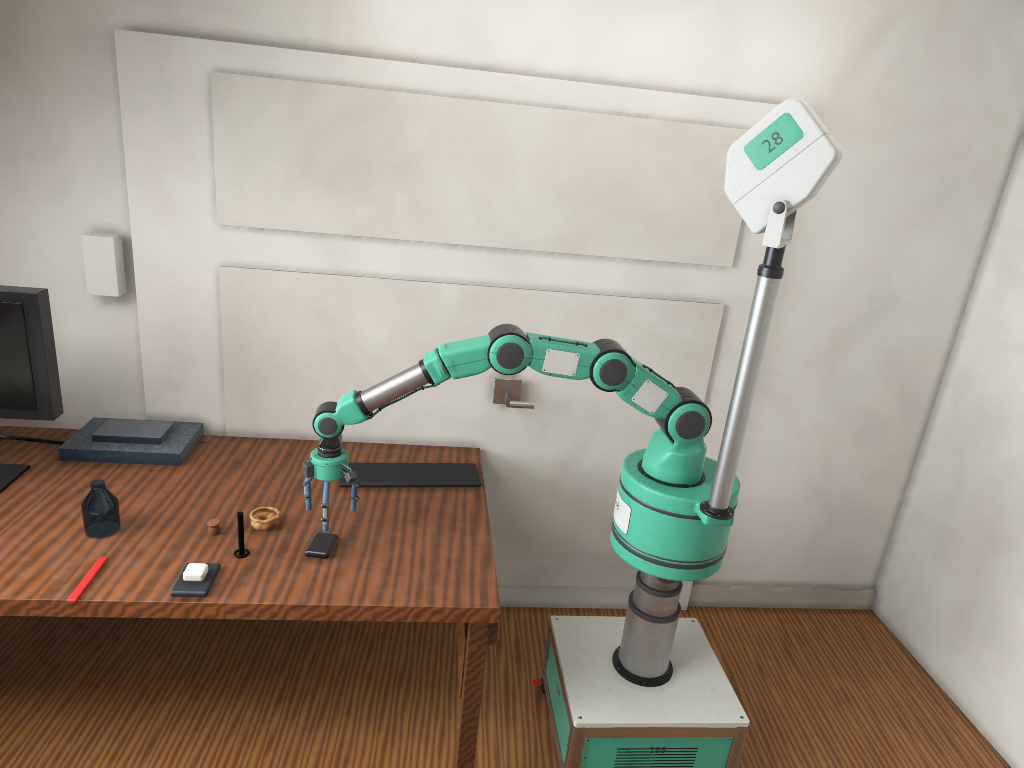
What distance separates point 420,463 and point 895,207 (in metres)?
1.99

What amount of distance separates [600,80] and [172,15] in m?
1.36

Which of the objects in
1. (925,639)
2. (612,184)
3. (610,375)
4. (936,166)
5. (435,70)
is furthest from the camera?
(925,639)

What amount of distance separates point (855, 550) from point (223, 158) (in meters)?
3.01

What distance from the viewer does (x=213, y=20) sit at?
2.21 metres

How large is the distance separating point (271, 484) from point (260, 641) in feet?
2.52

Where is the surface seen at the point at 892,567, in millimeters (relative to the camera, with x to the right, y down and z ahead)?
(1688, 814, 3156)

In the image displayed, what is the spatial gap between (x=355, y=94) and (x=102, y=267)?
102.4 centimetres

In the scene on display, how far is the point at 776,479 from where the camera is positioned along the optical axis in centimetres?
301.0

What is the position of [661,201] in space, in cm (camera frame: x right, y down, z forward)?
(52.2, -63.7, 248.2)

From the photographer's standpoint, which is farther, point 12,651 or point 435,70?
point 12,651

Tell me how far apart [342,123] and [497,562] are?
1.77 m

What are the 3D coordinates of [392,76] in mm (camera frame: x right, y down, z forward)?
(-381, -981, 2270)

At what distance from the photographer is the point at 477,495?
2.39 metres

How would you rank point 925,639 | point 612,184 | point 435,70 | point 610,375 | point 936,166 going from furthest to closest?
point 925,639 > point 936,166 > point 612,184 > point 435,70 > point 610,375

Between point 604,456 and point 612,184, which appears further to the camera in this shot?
point 604,456

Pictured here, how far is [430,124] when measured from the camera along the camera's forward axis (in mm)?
2319

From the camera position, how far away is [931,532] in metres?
2.93

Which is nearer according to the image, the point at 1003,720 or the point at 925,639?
the point at 1003,720

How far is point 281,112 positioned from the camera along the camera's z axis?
2.26 m

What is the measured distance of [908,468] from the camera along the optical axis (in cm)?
305.7

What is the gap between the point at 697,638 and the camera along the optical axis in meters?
2.47

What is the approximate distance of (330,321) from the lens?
8.250 ft
